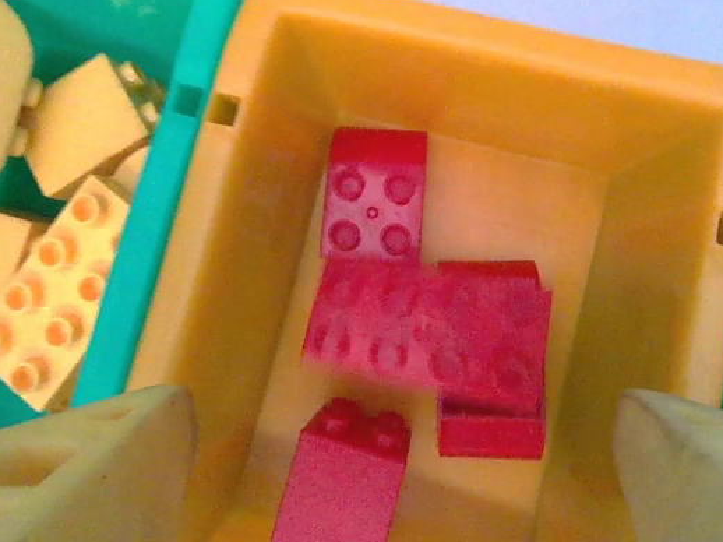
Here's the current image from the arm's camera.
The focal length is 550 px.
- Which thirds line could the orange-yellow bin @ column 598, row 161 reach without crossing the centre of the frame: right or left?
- Right.
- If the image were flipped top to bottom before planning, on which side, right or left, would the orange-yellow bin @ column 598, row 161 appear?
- Right.
